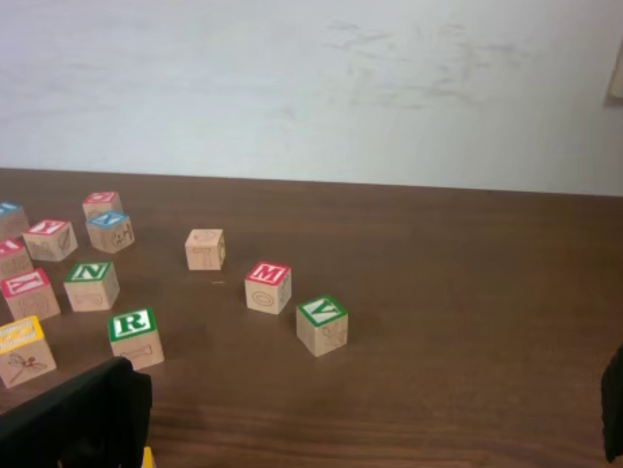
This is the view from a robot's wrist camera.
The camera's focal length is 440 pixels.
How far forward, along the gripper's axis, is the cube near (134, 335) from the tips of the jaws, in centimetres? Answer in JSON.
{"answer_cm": 17.4}
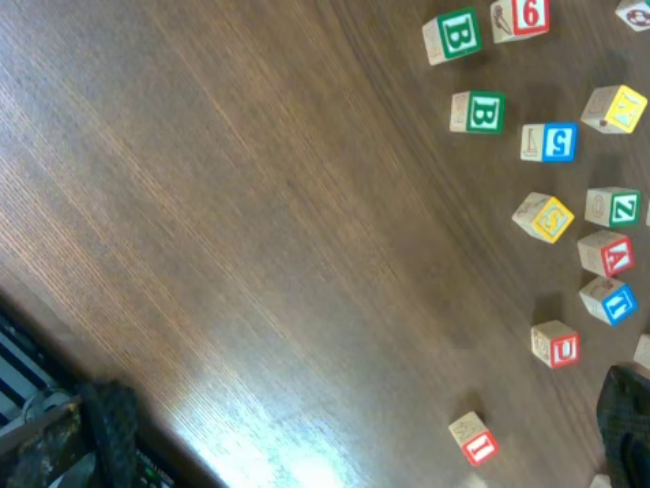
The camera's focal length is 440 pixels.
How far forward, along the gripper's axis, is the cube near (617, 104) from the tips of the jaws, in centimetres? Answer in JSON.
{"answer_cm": 30.3}
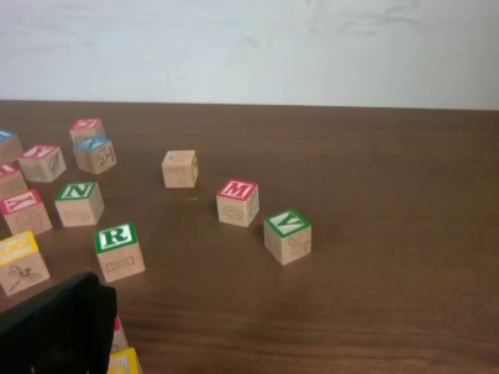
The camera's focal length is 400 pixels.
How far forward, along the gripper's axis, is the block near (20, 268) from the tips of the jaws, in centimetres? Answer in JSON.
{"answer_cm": 16.5}
